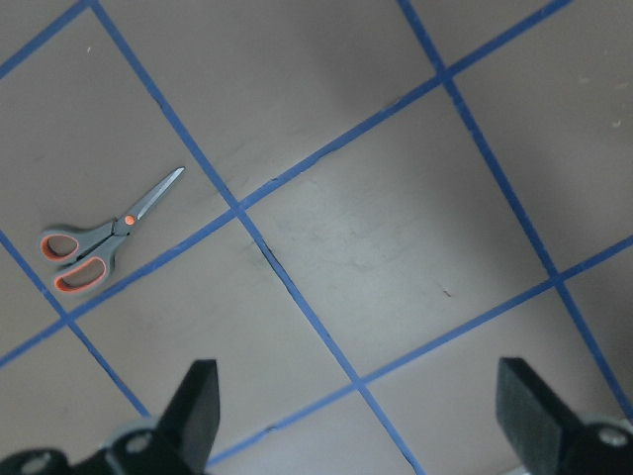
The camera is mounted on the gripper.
How much more must the gripper move forward for its fingers to be level with the scissors at 89,249? Report lengths in inches.

12.7

Left of the end effector or right of it, where's the scissors at 89,249?

left

